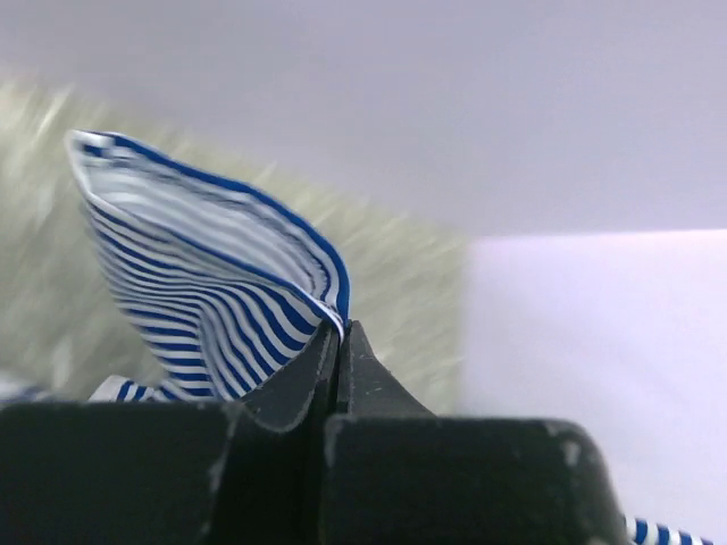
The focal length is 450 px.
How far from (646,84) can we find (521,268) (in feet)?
1.775

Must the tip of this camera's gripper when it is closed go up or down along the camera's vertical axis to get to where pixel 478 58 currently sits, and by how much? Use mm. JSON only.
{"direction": "up", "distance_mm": 141}

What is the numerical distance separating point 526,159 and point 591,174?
0.256 feet

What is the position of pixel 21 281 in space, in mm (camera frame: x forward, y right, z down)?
(270, -209, 3)

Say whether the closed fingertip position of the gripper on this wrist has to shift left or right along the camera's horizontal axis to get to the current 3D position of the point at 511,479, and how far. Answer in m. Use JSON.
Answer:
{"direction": "right", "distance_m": 0.016}

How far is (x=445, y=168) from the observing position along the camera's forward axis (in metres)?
0.446

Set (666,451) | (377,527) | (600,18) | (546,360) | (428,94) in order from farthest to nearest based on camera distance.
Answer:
(546,360) → (666,451) → (428,94) → (600,18) → (377,527)

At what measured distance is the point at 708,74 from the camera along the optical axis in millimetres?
254

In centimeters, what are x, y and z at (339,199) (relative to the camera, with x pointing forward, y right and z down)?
(49.8, -2.6, -8.5)

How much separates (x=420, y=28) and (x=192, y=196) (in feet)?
0.470

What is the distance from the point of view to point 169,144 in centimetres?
34.1

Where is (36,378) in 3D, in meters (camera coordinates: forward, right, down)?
(0.278, -0.206, 0.065)

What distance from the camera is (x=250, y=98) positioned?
31.8cm

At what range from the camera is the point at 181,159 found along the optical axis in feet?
1.147

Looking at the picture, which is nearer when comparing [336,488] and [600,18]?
[336,488]

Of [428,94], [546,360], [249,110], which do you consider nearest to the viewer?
[428,94]

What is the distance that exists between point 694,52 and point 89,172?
30.0cm

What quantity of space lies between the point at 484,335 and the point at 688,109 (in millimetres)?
569

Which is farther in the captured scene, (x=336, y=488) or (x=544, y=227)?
(x=544, y=227)

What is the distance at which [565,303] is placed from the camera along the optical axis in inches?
29.06

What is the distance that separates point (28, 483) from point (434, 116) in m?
0.333

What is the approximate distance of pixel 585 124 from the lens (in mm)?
323

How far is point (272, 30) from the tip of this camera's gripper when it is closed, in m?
0.177

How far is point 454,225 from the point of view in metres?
0.720

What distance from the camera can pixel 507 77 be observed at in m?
0.267

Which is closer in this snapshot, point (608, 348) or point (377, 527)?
point (377, 527)

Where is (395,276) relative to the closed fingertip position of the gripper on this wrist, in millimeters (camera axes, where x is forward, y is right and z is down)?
(445, 51, -16)
